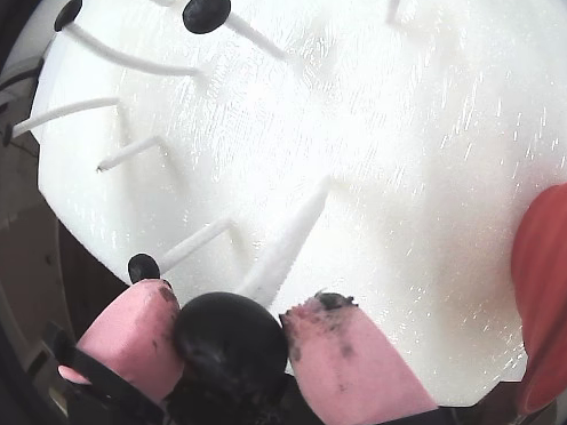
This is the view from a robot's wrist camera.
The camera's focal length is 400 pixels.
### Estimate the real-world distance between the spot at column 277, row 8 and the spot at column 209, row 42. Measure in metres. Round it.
0.03 metres

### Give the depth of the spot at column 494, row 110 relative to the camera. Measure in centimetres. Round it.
16 centimetres

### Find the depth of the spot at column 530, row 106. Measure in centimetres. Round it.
16 centimetres

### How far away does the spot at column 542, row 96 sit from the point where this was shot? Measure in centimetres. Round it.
16 centimetres

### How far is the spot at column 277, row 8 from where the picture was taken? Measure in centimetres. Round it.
17 centimetres

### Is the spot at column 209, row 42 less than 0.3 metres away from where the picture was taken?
yep

